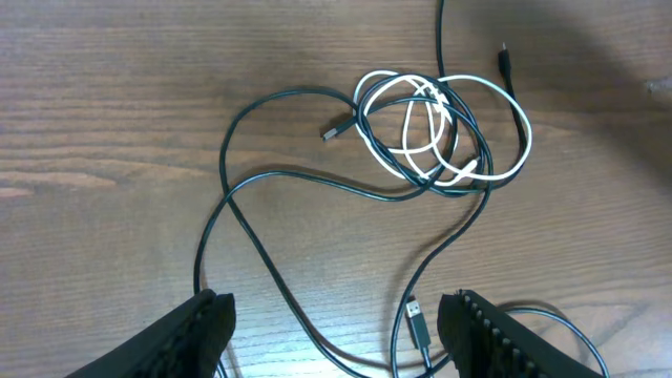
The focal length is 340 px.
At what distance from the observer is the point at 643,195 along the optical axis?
357mm

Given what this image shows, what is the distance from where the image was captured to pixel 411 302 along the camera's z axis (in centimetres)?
29.8

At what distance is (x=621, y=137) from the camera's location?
36.5 centimetres

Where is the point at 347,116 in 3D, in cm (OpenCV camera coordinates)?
(0.8, -6.8, 31.7)

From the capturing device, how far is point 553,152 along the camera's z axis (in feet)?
1.141

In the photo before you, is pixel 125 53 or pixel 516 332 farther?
pixel 125 53

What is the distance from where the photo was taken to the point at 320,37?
325mm

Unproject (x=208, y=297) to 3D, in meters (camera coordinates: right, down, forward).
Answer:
(-0.034, 0.028, 0.088)

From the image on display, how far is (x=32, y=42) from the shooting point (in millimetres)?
282

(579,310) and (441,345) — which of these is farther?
(579,310)

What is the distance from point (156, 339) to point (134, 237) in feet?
0.796

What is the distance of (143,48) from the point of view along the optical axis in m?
0.296

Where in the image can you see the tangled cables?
[426, 180]

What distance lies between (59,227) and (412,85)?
0.326 m

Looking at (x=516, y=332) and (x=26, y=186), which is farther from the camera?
(x=26, y=186)

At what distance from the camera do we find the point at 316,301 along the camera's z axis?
28.6 centimetres

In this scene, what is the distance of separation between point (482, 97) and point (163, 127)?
30.2 centimetres

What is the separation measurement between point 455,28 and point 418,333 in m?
0.301
